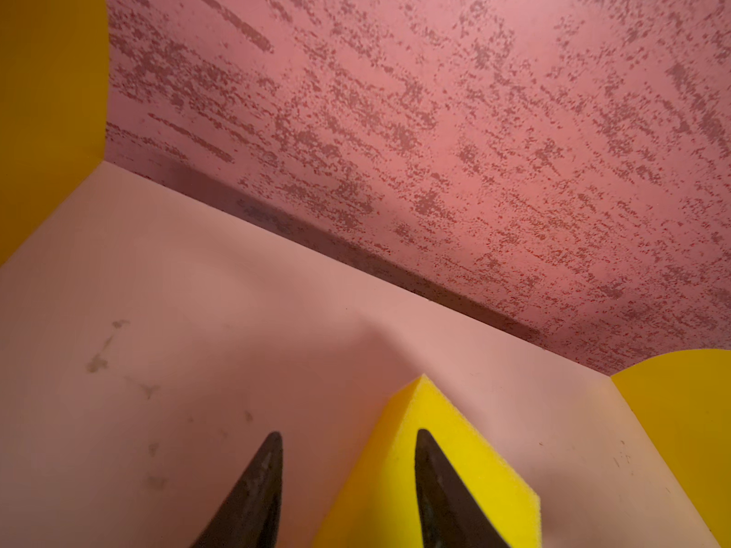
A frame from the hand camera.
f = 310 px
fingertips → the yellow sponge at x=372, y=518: 1 inch
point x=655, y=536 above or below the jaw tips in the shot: below
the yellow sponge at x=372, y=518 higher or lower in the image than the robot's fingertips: lower
